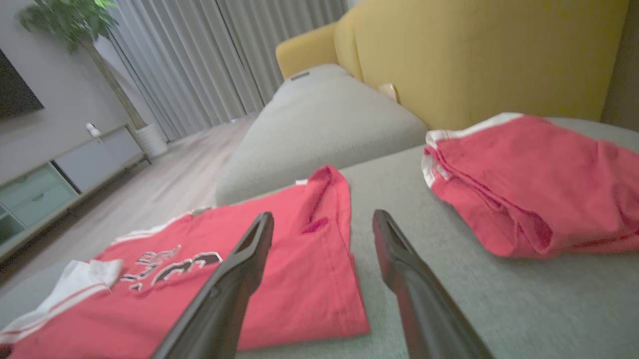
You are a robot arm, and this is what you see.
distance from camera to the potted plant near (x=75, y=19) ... 88.9 inches.
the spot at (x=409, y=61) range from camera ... 24.9 inches.
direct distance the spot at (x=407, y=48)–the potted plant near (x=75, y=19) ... 134.3 inches.
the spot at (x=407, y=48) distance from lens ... 24.3 inches.
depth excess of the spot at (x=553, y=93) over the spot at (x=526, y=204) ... 10.6 inches.
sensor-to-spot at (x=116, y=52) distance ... 124.4 inches.
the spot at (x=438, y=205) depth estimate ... 9.4 inches.
